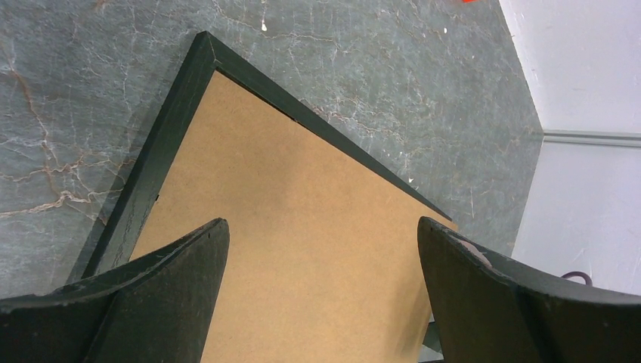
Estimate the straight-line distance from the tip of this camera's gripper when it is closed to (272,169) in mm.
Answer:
122

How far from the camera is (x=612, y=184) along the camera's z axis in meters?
0.80

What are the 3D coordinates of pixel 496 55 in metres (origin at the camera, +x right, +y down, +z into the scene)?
(0.295, -0.220, 0.561)

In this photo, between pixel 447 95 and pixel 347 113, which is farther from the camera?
pixel 447 95

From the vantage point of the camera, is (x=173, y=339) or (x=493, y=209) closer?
(x=173, y=339)

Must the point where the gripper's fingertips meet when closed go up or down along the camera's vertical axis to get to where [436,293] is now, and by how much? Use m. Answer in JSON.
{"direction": "down", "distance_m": 0.023}

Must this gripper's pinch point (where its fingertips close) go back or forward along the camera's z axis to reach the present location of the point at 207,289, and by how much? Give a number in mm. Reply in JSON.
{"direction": "back", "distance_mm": 29}

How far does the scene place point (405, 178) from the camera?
41.8cm

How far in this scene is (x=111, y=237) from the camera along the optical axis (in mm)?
194

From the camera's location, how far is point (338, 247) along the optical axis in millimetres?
329

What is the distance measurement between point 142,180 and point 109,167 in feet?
0.06

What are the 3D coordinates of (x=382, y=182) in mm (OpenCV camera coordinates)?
(63, 0, 367)

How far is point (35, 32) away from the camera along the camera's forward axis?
0.16 meters

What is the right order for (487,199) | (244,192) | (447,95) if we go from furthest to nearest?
(487,199)
(447,95)
(244,192)

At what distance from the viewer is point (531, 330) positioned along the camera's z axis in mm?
66

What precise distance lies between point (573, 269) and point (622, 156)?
0.31 metres

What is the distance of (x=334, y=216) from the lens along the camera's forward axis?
1.047ft

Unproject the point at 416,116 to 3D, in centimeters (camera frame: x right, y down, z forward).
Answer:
(11.5, -8.3, 41.1)

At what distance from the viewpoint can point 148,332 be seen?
8.1 centimetres

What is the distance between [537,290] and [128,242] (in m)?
0.21

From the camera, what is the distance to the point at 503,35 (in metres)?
0.57

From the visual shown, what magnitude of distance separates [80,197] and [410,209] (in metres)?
0.34

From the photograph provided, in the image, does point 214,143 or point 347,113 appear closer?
point 214,143

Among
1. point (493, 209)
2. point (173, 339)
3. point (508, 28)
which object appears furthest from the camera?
point (493, 209)

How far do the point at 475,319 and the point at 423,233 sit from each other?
0.05 meters

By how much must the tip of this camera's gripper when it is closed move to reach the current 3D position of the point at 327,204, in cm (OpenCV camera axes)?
(0.4, 0.2, 16.1)

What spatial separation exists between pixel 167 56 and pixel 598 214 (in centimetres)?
98.7
